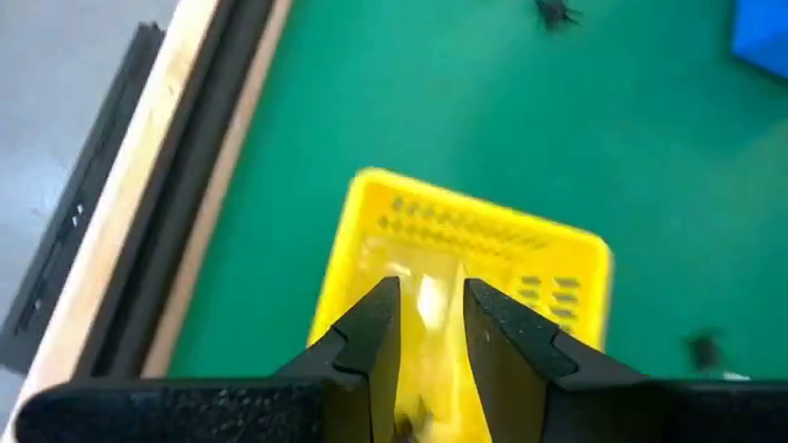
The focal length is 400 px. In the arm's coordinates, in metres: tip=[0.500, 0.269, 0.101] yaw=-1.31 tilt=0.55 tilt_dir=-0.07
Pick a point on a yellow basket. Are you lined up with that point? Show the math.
Yellow basket: at (425, 234)
Spot straight below the gripper: (383, 294)
Error right in the picture ~ 0.017 m
Error up in the picture ~ 0.028 m
Picture right, in the arm's axes = (cos(yaw), sin(yaw)) = (cos(-1.31), sin(-1.31)) = (0.258, -0.966)
Picture up, in the arm's axes = (-sin(yaw), cos(yaw)) = (0.966, 0.258)
Move = error right * picture right + error up * picture up = 0.017 * (0.258, -0.966) + 0.028 * (0.966, 0.258) = (0.031, -0.009) m
New position = tip + move = (0.500, 0.269) + (0.031, -0.009) = (0.531, 0.260) m
Distance to move = sqrt(0.031**2 + (-0.009)**2) = 0.032 m
Lined up (within 0.02 m)? 0.032 >= 0.02, so no
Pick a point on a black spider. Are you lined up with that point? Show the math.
Black spider: at (554, 17)
Spot straight below the gripper: (383, 294)
Error right in the picture ~ 0.105 m
Error up in the picture ~ 0.165 m
Picture right, in the arm's axes = (cos(yaw), sin(yaw)) = (cos(-1.31), sin(-1.31)) = (0.258, -0.966)
Picture up, in the arm's axes = (-sin(yaw), cos(yaw)) = (0.966, 0.258)
Move = error right * picture right + error up * picture up = 0.105 * (0.258, -0.966) + 0.165 * (0.966, 0.258) = (0.186, -0.059) m
New position = tip + move = (0.500, 0.269) + (0.186, -0.059) = (0.686, 0.210) m
Distance to move = sqrt(0.186**2 + (-0.059)**2) = 0.195 m
Lined up (within 0.02 m)? 0.195 >= 0.02, so no
